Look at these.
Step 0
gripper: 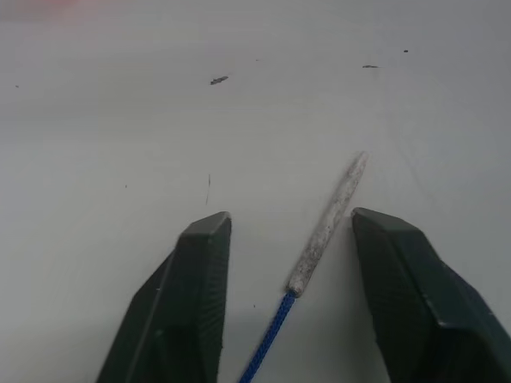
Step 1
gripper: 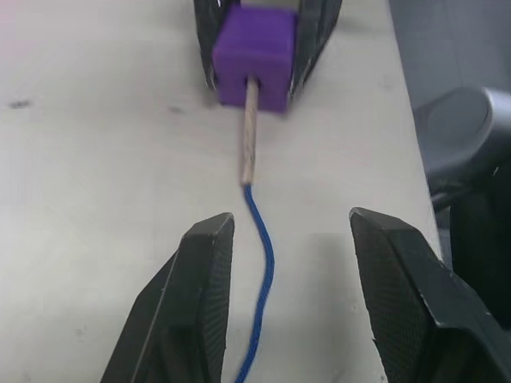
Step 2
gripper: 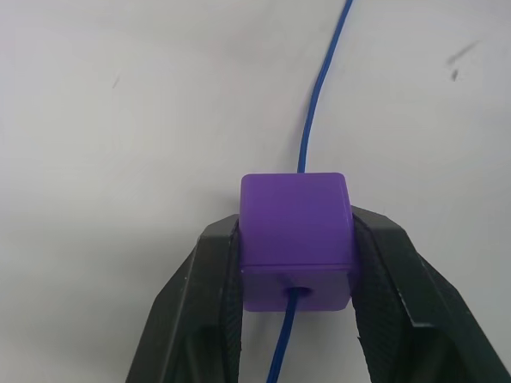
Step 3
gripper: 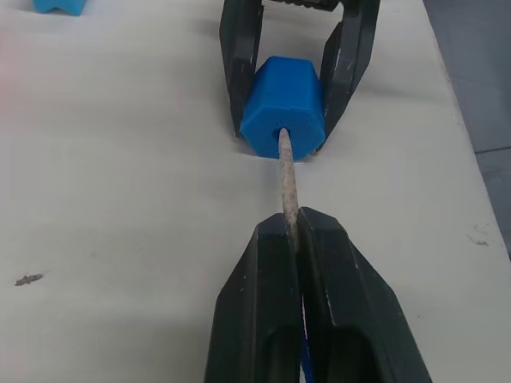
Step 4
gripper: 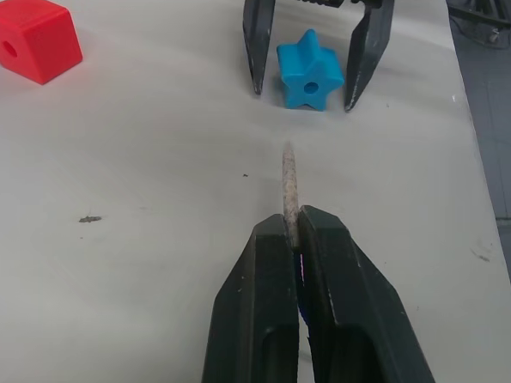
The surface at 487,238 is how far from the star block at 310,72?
113 millimeters.
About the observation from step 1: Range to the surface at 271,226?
127 millimeters.
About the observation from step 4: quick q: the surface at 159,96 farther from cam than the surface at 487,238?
Yep.
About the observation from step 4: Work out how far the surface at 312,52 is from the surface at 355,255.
126 millimeters.
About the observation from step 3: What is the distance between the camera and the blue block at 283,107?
121 millimeters.
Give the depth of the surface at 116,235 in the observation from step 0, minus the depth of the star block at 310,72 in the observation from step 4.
-62 millimeters.
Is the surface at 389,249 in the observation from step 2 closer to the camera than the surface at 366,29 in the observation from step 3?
Yep.
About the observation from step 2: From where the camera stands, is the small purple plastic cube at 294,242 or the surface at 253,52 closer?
The small purple plastic cube at 294,242.
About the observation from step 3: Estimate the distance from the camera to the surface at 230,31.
134 millimeters.
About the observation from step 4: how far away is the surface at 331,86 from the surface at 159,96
88 millimeters.
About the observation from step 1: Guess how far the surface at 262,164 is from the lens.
141 millimeters.
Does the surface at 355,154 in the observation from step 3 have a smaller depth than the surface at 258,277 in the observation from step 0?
Nope.
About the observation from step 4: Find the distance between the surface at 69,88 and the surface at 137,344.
133 millimeters.
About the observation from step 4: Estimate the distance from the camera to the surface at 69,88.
173 millimeters.
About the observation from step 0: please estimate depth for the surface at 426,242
69 millimeters.
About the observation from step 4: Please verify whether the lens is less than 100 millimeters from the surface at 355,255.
Yep.
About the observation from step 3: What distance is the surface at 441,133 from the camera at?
166 millimeters.
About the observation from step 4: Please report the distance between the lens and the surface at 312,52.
165 millimeters.
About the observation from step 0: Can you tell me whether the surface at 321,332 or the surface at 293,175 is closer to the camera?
The surface at 321,332.
